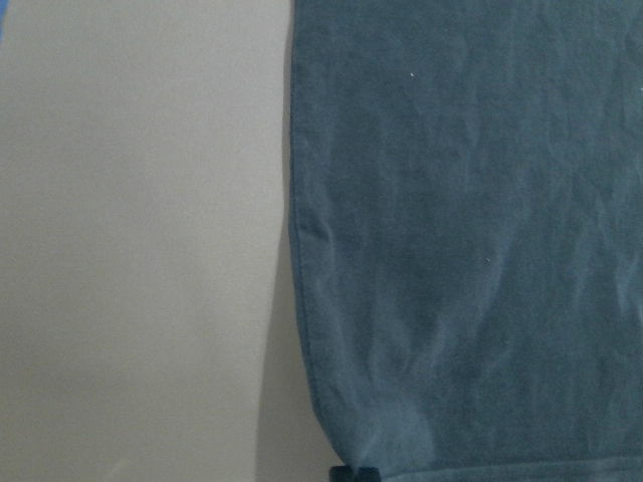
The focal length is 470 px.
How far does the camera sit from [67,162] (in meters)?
0.18

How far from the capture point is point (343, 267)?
0.650ft

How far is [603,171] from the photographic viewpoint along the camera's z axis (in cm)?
24.8

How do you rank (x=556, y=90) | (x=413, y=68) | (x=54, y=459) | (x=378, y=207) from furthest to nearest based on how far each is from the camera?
(x=556, y=90)
(x=413, y=68)
(x=378, y=207)
(x=54, y=459)

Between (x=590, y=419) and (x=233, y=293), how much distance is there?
17.5 centimetres

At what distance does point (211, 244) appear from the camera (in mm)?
187

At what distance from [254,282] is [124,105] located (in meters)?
0.09

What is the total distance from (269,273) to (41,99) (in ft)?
0.36

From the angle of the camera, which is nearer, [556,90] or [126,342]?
[126,342]

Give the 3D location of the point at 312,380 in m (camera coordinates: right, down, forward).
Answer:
(-0.003, 0.052, 0.177)

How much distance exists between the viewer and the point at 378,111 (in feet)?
0.71

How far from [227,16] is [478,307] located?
172mm

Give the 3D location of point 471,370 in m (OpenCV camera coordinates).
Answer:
(0.066, 0.056, 0.205)

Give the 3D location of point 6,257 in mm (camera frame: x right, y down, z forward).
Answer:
(-112, 5, 166)

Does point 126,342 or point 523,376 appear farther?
point 523,376

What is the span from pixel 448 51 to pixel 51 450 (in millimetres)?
242

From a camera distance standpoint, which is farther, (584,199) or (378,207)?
(584,199)

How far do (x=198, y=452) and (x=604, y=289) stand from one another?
20.4 cm

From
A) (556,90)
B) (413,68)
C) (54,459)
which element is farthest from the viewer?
(556,90)

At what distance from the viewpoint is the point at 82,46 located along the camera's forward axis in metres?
0.19

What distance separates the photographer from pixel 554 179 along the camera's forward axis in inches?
9.39

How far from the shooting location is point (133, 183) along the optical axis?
0.18 m

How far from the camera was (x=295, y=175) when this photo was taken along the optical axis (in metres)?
0.20
